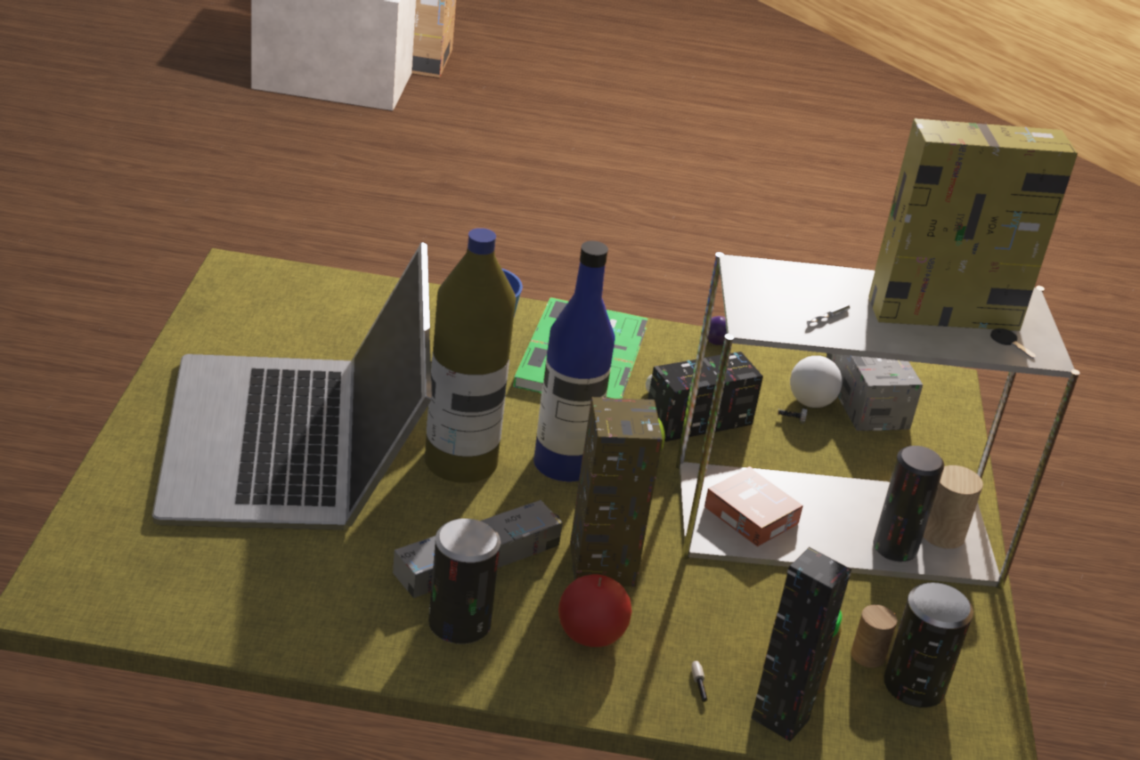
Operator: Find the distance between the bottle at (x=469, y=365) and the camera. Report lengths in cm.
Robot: Somewhere near 182 centimeters.
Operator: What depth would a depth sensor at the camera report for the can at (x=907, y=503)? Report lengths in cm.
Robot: Close to 182 centimeters.
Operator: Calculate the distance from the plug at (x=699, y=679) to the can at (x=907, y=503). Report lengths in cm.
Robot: Estimated: 33 centimeters.
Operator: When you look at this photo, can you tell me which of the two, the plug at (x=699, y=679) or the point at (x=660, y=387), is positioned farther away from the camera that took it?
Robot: The point at (x=660, y=387) is further.
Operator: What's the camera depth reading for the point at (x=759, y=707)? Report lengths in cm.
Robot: It's 164 centimeters away.
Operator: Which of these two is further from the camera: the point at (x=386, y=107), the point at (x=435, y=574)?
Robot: It would be the point at (x=386, y=107).
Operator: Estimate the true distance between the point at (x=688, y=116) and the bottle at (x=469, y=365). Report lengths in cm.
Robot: I get 265 centimeters.
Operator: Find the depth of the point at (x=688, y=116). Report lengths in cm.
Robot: Estimated at 434 centimeters.
